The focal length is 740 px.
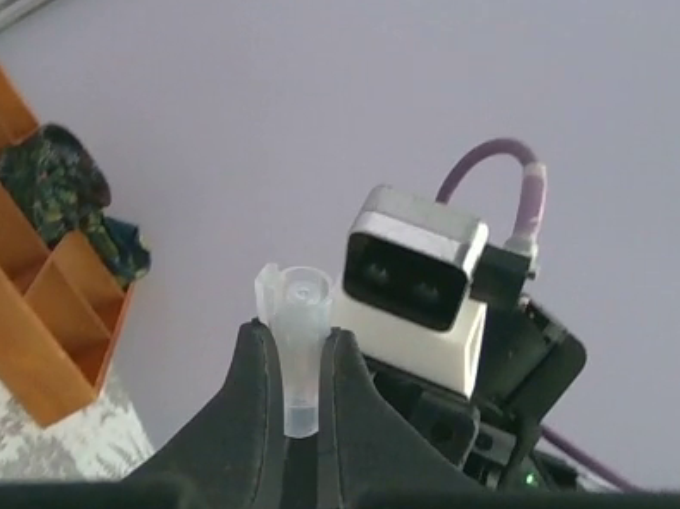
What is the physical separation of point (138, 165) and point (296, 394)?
727 millimetres

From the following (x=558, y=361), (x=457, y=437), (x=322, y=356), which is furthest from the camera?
(x=558, y=361)

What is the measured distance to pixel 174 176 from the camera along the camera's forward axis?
78.9 cm

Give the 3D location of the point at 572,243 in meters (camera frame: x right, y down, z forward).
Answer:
(0.231, -0.011, 0.744)

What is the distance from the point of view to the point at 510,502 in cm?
3.4

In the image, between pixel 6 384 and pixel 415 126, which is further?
pixel 415 126

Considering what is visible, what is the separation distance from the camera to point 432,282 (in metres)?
0.245

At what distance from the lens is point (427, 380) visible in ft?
0.872

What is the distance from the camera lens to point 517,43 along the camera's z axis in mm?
768

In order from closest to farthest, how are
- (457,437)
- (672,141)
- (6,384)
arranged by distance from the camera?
(457,437) < (6,384) < (672,141)

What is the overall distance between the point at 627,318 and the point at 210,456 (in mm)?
714

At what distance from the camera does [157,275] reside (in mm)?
779

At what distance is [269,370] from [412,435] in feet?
0.104

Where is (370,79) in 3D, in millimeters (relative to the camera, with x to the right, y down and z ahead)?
(32, -184, 780)

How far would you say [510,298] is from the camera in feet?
0.823

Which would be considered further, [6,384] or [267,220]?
[267,220]

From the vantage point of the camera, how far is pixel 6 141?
604 millimetres

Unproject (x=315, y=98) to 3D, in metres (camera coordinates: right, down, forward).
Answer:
(-0.026, -0.165, 0.784)

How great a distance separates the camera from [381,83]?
0.779 m

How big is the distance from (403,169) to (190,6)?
297mm

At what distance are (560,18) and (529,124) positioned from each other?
0.381 feet

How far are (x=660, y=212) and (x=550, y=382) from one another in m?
0.475

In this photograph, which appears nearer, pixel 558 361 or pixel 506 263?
pixel 506 263
